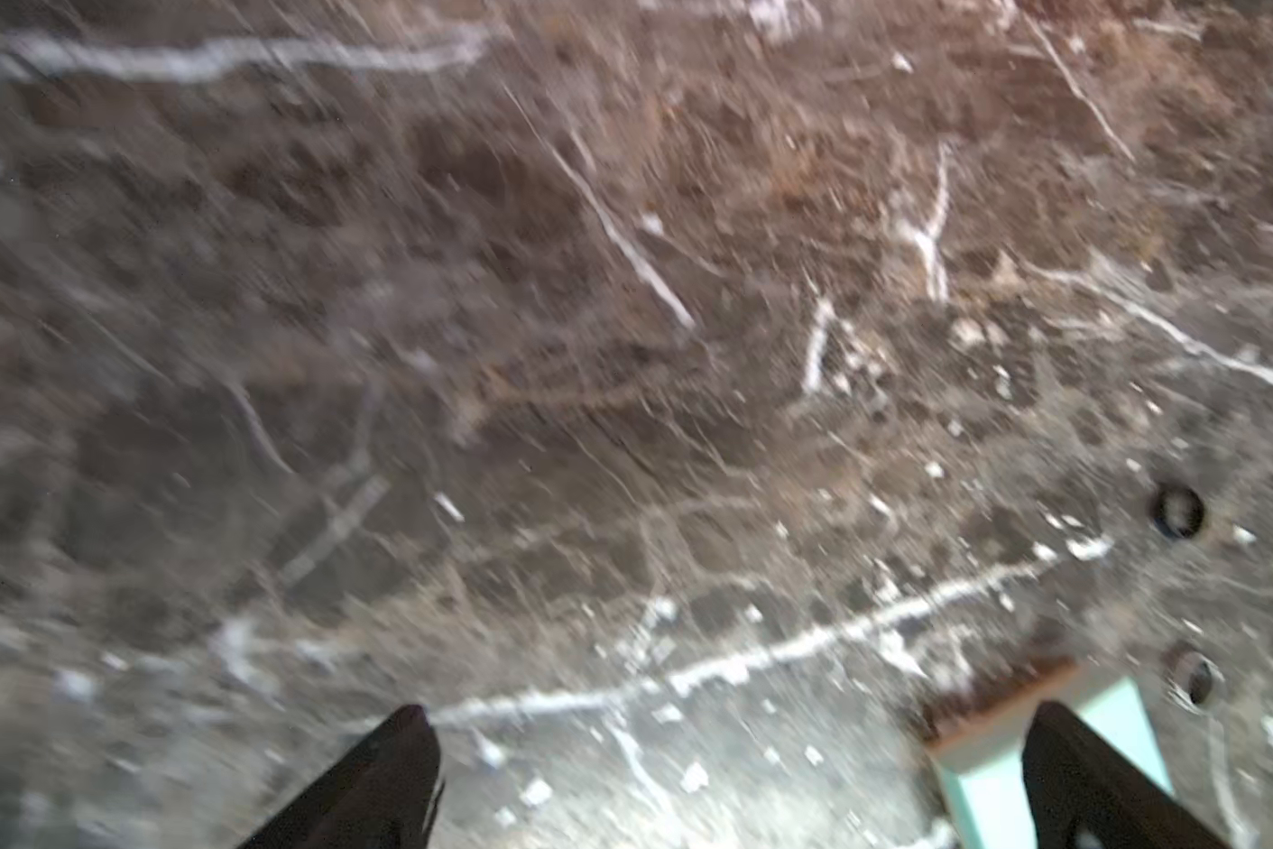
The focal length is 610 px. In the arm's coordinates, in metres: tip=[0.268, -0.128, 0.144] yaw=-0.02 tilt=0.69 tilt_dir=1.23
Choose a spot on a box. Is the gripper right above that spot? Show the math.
Box: at (996, 795)
Going straight down, the gripper lands at: (633, 607)
Gap right in the image ≈ 0.134 m
Gap up in the image ≈ -0.066 m
Image right, in the arm's axes = (cos(yaw), sin(yaw)) = (cos(-0.02), sin(-0.02)) = (1.000, -0.020)
Image up, in the arm's axes = (-sin(yaw), cos(yaw)) = (0.020, 1.000)
Move = gap right × image right + gap up × image up = 0.134 × (1.000, -0.020) + (-0.066) × (0.020, 1.000) = (0.133, -0.069) m
New position = tip + move = (0.268, -0.128) + (0.133, -0.069) = (0.401, -0.197) m
Length of the move = √(0.133² + (-0.069)²) = 0.150 m
Lined up (within 0.02 m)? 0.150 ≥ 0.02, so no
